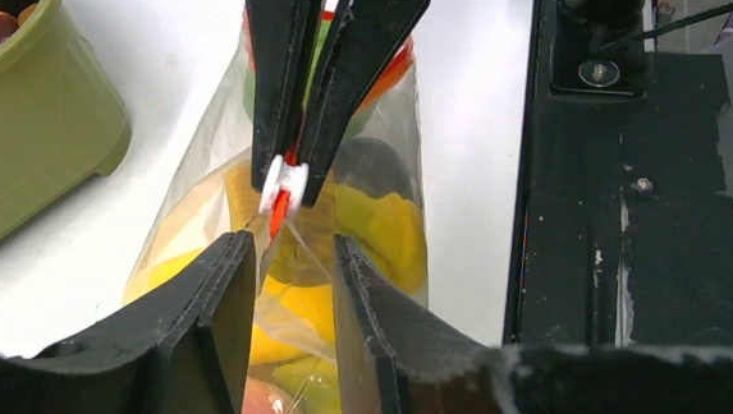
**Question:** For this image, determine the depth of point (105, 337). [m]
**Answer:** 0.076 m

**Question:** What is the distance between the camera and point (640, 233) in m?
**Answer:** 0.397 m

**Question:** Point (669, 330) and point (518, 153): which of them is farther from the lens?
**Answer:** Point (518, 153)

**Question:** Figure out the depth difference between point (166, 164) and the closer point (331, 113)
[m]
**Answer:** 0.348 m

**Question:** How long would a straight line from point (331, 113) to point (105, 337) be in m?
**Answer:** 0.080 m

**Question:** Find the depth of point (42, 10). [m]
**Answer:** 0.351 m

